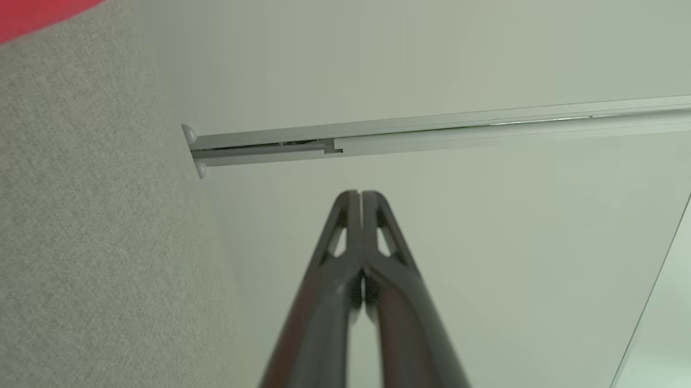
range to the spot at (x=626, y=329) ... 41 in
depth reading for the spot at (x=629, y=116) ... 28 in
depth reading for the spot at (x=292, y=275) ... 36 in
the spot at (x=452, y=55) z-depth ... 26 in
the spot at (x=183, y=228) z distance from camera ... 14 in
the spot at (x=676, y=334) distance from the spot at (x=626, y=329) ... 5 in
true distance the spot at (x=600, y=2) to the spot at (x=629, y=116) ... 9 in
